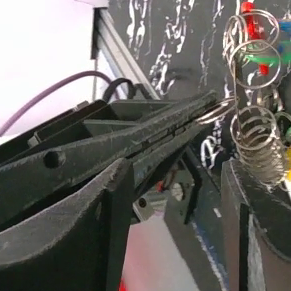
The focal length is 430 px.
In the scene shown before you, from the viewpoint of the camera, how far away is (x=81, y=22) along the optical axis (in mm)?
717

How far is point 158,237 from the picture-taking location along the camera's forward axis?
57.1cm

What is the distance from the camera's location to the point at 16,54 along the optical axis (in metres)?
0.723

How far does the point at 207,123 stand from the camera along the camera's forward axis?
7.86 inches

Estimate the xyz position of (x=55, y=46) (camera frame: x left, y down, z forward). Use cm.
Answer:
(14.7, -16.5, 73.3)

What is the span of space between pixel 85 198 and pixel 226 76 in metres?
0.280

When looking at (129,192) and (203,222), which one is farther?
(203,222)

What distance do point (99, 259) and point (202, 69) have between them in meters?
0.323

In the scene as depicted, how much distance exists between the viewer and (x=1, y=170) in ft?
0.658

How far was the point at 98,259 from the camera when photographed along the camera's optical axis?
4.04 inches

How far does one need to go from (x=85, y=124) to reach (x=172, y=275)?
0.347 meters

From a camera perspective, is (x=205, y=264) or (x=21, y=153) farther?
(x=205, y=264)

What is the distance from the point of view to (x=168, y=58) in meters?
0.481

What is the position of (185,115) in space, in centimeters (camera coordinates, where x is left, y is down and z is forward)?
(-1.9, -1.4, 20.0)

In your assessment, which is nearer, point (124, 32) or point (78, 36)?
point (124, 32)

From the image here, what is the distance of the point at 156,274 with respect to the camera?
60.0 cm

